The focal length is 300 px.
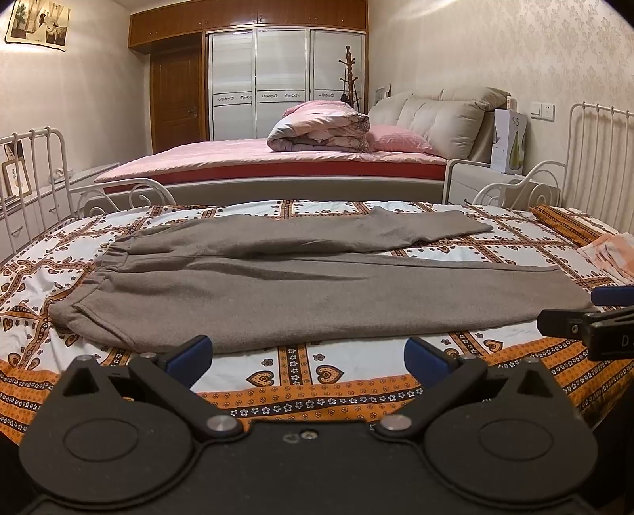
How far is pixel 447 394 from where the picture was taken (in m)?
0.071

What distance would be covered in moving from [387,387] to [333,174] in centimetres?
124.9

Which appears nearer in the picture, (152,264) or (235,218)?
(152,264)

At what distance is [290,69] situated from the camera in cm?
329.7

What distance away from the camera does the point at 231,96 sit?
11.154 feet

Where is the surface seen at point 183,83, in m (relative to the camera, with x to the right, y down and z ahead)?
(-1.860, -2.731, 3.417)

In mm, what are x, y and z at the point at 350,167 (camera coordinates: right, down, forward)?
(190, -490, 1355)

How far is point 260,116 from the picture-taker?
357.3cm

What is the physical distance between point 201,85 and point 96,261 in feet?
13.069

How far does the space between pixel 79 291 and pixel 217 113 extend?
391.8 centimetres

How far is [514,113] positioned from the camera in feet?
3.453

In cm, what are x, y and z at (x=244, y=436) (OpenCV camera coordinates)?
(-1.4, 3.6, 5.6)

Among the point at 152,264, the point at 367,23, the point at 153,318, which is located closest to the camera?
the point at 153,318

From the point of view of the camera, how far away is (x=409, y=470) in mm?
45

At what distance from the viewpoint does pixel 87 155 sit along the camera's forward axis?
7.648ft

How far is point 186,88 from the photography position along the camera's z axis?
3451mm

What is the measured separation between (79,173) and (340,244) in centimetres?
301.8

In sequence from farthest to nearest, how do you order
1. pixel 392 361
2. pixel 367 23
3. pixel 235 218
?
pixel 367 23 > pixel 235 218 > pixel 392 361

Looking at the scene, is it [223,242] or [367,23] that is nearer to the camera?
[223,242]

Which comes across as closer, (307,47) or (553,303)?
(553,303)

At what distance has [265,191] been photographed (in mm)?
1303

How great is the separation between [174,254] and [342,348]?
0.312 meters

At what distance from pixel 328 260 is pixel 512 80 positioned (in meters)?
1.612
